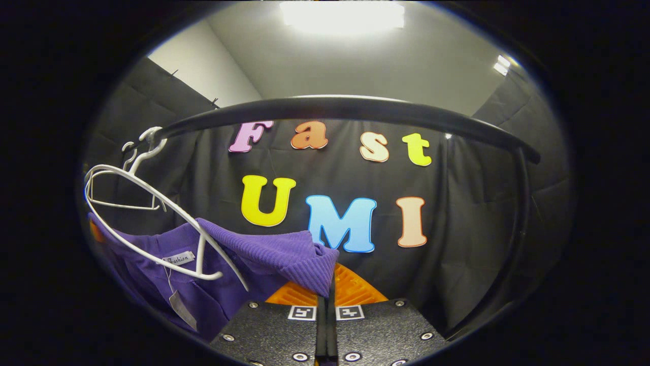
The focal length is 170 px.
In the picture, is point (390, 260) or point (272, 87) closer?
point (390, 260)

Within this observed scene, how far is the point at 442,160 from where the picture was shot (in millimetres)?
822

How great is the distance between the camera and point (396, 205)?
770mm

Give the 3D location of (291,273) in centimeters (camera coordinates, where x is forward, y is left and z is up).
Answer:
(9.7, 2.4, -6.8)

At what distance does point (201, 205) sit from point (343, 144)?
3.198ft

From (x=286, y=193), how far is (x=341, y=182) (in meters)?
0.29

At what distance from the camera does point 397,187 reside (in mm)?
804

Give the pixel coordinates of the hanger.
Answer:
[152,223]

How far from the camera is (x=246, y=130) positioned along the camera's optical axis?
980 mm

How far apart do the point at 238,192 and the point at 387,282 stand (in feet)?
3.16

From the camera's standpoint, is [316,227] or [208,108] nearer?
[316,227]

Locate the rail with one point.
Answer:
(356, 109)

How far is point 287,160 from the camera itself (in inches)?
35.32

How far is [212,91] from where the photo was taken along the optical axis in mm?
1227

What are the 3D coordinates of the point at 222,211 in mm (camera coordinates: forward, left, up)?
(789, 592, -160)

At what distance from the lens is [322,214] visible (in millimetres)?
778

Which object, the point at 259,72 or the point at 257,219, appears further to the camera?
the point at 259,72

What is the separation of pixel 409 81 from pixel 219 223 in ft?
8.99

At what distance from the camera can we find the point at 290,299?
0.253 feet

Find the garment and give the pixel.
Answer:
(264, 254)
